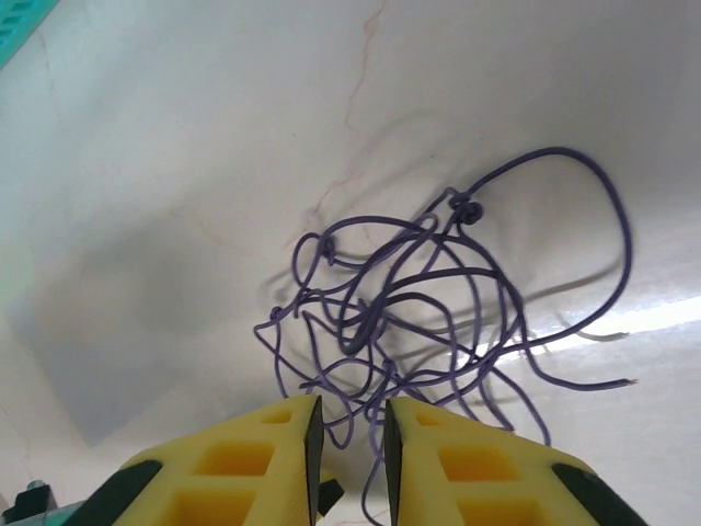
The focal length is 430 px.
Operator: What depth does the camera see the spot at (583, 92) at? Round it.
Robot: 10 cm from the camera.
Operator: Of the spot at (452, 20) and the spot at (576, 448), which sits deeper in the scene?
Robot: The spot at (576, 448) is deeper.
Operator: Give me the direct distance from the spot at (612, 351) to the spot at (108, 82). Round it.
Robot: About 21 cm.
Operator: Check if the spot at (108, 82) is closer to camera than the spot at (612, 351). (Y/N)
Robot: N.
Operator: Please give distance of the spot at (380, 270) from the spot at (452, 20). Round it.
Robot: About 8 cm, straight-line.
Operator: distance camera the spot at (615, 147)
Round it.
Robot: That's 11 cm.
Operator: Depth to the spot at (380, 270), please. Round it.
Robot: The spot at (380, 270) sits about 15 cm away.
